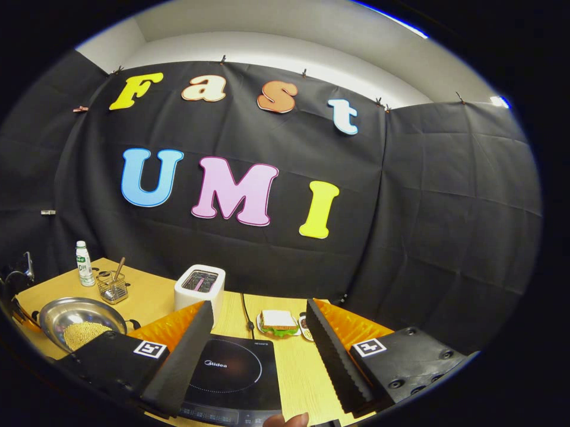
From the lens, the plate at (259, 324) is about 51.0 cm away.
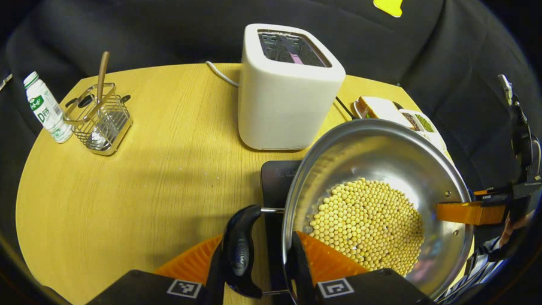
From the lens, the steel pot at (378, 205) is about 21.2 cm away.
